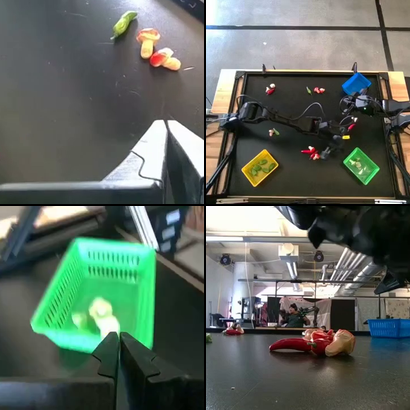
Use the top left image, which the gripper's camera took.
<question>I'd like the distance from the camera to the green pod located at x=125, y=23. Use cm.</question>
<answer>32.0</answer>
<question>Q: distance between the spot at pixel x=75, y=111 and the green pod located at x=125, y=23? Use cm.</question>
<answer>13.7</answer>
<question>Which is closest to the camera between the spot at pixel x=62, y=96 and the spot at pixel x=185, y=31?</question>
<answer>spot at pixel x=62, y=96</answer>
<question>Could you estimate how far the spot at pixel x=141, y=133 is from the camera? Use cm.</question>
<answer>24.5</answer>
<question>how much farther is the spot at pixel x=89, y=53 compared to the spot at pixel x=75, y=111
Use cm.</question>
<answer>4.6</answer>
